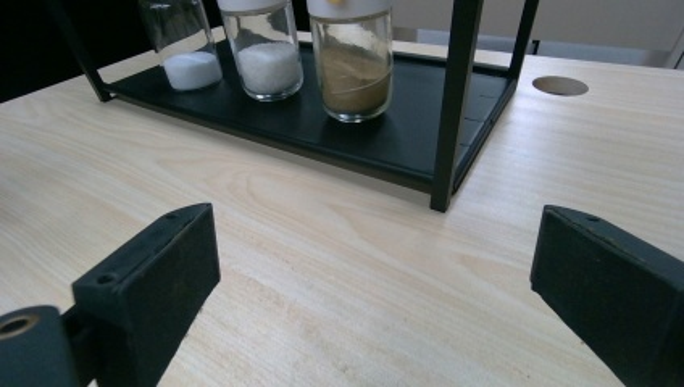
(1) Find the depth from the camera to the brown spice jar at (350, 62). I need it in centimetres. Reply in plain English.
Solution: The z-distance from the camera to the brown spice jar at (350, 62) is 24.7 centimetres.
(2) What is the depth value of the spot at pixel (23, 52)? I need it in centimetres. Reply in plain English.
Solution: In this image, the depth of the spot at pixel (23, 52) is roughly 56.1 centimetres.
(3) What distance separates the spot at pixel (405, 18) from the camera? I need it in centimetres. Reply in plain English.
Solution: From where the picture was taken, the spot at pixel (405, 18) is about 160.4 centimetres away.
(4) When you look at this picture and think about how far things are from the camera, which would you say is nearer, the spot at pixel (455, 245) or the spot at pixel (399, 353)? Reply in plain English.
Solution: Between the spot at pixel (455, 245) and the spot at pixel (399, 353), the one that comes first in depth is the spot at pixel (399, 353).
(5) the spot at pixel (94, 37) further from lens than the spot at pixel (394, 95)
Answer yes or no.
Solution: Yes
